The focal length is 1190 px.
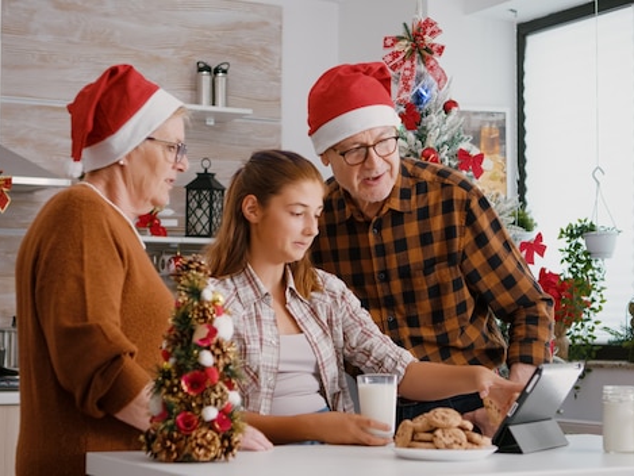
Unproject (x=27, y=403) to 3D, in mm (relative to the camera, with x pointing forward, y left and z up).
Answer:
(2042, 492, -282)

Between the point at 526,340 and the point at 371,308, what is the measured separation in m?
0.38

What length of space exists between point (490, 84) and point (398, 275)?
2.68 metres

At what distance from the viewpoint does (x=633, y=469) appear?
1810mm

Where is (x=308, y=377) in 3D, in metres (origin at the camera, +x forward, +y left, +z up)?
(2.36, 0.02, -0.28)

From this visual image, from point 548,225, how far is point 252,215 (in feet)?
10.0

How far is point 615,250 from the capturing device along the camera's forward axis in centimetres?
494

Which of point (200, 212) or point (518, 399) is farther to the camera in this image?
point (200, 212)

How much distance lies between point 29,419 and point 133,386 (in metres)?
0.23

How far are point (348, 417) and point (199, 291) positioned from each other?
411mm

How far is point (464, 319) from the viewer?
283cm

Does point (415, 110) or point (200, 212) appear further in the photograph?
point (200, 212)

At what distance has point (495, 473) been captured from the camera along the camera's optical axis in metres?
1.68

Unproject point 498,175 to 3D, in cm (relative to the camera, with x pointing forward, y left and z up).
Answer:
(531, -81, 28)

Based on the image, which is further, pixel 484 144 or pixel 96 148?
pixel 484 144

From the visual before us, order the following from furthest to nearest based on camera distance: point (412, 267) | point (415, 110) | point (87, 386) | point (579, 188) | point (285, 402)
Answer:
point (579, 188) > point (415, 110) > point (412, 267) > point (285, 402) > point (87, 386)

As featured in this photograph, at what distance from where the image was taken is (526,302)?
2821 millimetres

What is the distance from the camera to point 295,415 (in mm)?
2215

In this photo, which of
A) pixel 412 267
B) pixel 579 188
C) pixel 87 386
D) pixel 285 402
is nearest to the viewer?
pixel 87 386

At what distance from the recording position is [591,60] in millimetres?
5109

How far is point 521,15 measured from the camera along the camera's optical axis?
5.34 meters

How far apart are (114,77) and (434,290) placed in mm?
998

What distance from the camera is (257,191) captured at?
246 cm
